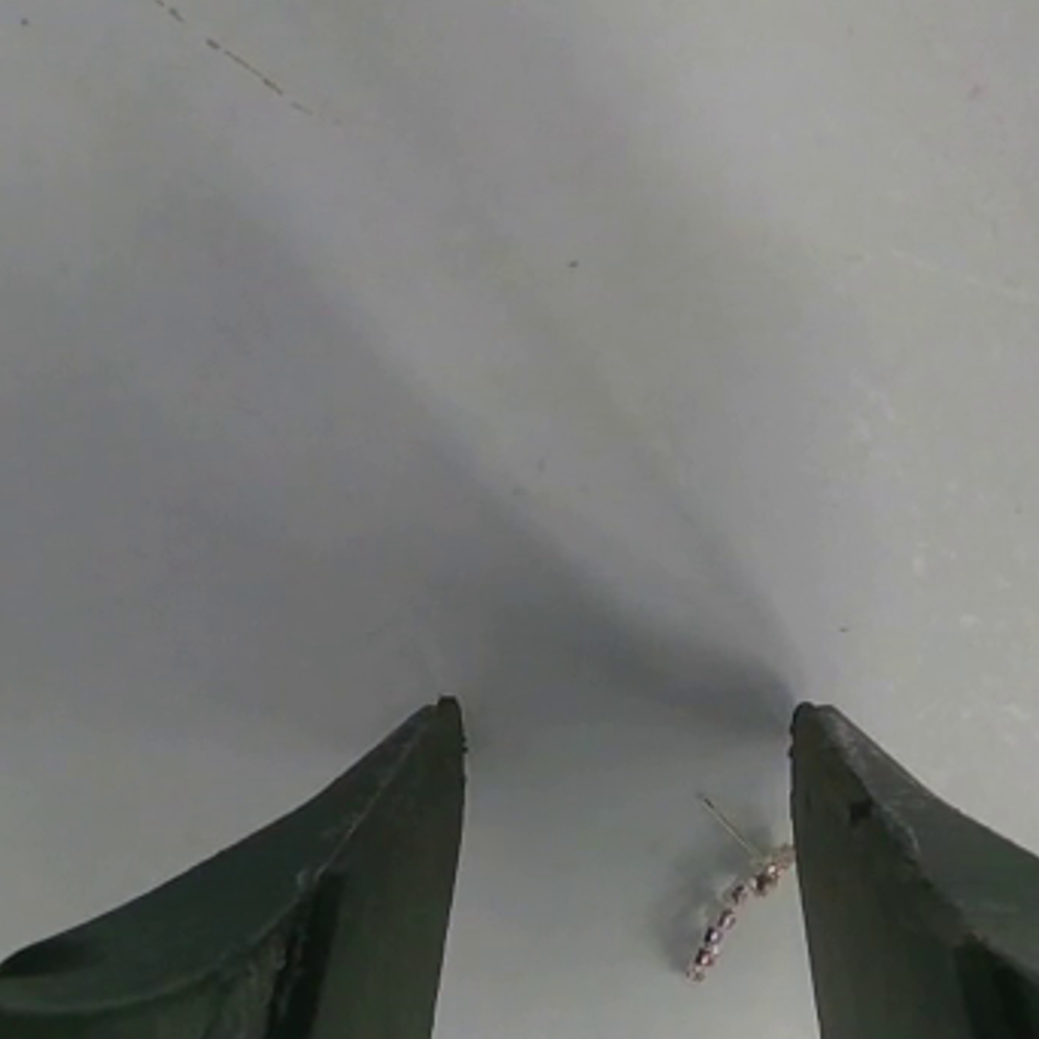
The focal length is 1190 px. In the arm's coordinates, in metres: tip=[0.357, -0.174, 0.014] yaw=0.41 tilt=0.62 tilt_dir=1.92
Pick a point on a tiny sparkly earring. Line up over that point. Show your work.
Tiny sparkly earring: pixel (770, 864)
Where the gripper would land: (620, 720)
Error right in the image ≈ 0.020 m
Error up in the image ≈ -0.022 m
Image right, in the arm's axes = (cos(yaw), sin(yaw)) = (cos(0.41), sin(0.41)) = (0.917, 0.399)
Image up, in the arm's axes = (-sin(yaw), cos(yaw)) = (-0.399, 0.917)
Move = error right * image right + error up * image up = 0.020 * (0.917, 0.399) + (-0.022) * (-0.399, 0.917) = (0.027, -0.012) m
Target = tip + move = (0.357, -0.174) + (0.027, -0.012) = (0.384, -0.186) m
Distance to move = sqrt(0.027^2 + (-0.012)^2) = 0.030 m
Lined up before moving (within 0.02 m)? 0.030 >= 0.02, so no
